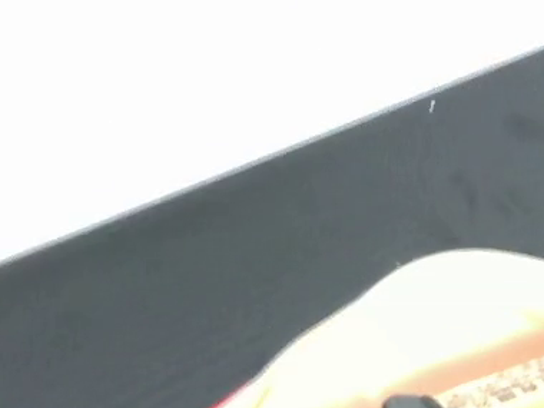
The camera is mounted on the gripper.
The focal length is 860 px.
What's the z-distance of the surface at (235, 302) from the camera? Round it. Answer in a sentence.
Seen from the camera, the surface at (235, 302) lies at a depth of 36 centimeters.
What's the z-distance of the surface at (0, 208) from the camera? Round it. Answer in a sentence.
Seen from the camera, the surface at (0, 208) lies at a depth of 35 centimeters.
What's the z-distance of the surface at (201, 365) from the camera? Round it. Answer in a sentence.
Seen from the camera, the surface at (201, 365) lies at a depth of 34 centimeters.
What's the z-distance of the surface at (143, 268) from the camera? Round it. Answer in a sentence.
Seen from the camera, the surface at (143, 268) lies at a depth of 36 centimeters.
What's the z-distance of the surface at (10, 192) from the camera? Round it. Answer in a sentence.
Seen from the camera, the surface at (10, 192) lies at a depth of 35 centimeters.
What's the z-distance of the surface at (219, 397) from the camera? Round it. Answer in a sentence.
Seen from the camera, the surface at (219, 397) lies at a depth of 33 centimeters.
